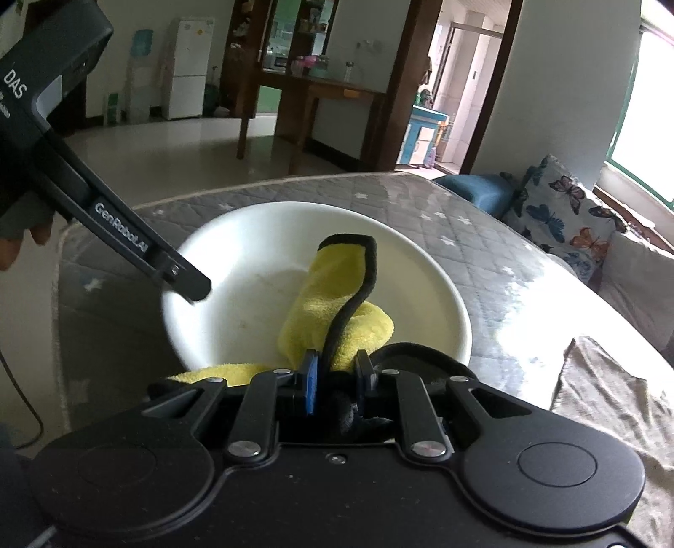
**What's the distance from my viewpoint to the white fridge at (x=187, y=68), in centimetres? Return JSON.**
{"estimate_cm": 288.3}

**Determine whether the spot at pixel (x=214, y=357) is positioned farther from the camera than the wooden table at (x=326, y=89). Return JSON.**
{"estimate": false}

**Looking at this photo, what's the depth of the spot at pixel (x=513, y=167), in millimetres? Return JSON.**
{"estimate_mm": 1632}

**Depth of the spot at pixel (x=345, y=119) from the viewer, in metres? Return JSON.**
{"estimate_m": 2.441}

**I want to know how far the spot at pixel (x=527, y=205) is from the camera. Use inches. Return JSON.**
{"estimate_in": 55.7}

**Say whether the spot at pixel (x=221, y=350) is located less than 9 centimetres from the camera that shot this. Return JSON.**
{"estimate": false}

